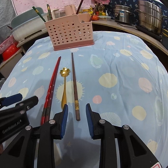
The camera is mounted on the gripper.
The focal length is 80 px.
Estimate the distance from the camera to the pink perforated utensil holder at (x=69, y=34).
27.3 cm
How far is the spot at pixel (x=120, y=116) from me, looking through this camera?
12.8 cm
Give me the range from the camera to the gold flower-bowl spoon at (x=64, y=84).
19.3 cm
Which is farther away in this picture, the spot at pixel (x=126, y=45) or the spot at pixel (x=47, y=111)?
the spot at pixel (x=126, y=45)
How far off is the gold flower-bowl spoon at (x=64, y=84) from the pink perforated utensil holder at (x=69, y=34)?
21.5 cm
